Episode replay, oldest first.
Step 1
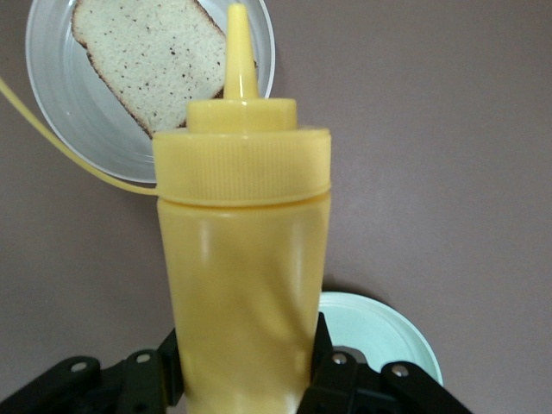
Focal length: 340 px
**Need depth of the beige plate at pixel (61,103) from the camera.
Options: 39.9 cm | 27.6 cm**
27.6 cm

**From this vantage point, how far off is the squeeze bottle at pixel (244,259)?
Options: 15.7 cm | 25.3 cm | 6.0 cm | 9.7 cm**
9.7 cm

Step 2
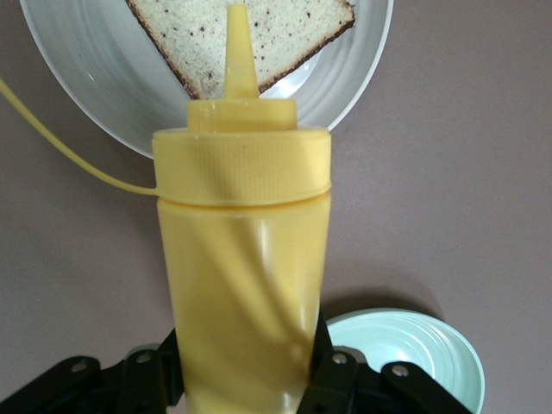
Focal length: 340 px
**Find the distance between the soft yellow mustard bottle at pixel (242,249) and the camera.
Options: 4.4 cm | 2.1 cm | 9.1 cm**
9.1 cm

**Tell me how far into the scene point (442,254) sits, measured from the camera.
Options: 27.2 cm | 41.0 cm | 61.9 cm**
27.2 cm

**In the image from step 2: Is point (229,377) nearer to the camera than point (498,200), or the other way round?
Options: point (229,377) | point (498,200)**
point (229,377)

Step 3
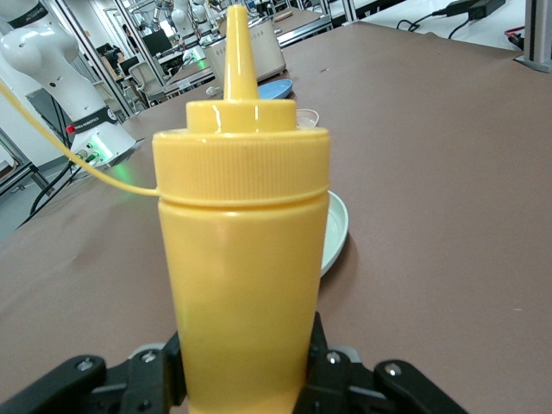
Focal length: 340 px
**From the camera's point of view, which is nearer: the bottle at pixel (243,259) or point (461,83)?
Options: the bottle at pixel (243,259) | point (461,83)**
the bottle at pixel (243,259)

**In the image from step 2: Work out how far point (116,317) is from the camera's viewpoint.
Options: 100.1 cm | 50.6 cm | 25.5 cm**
25.5 cm

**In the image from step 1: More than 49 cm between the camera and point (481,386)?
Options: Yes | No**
No

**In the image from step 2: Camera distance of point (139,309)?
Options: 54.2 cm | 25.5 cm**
25.5 cm

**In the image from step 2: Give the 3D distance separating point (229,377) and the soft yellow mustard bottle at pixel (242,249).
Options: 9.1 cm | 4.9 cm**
4.9 cm

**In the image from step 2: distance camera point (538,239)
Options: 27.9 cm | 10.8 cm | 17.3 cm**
27.9 cm

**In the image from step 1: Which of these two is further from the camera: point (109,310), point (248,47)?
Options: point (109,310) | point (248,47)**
point (109,310)

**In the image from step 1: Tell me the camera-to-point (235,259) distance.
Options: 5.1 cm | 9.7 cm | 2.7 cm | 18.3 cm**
9.7 cm

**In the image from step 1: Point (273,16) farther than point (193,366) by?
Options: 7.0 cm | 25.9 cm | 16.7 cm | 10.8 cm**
16.7 cm

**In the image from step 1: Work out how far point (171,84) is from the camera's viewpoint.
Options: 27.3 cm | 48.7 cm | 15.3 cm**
27.3 cm

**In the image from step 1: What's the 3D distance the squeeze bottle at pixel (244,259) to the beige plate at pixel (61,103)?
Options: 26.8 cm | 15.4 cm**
26.8 cm

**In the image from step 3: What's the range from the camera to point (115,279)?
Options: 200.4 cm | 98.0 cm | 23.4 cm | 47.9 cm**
47.9 cm

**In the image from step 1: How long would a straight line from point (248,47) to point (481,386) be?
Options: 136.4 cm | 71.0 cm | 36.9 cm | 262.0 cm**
36.9 cm

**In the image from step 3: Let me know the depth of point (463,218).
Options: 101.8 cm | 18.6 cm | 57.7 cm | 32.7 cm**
32.7 cm

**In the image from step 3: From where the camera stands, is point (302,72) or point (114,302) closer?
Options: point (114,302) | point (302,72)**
point (114,302)

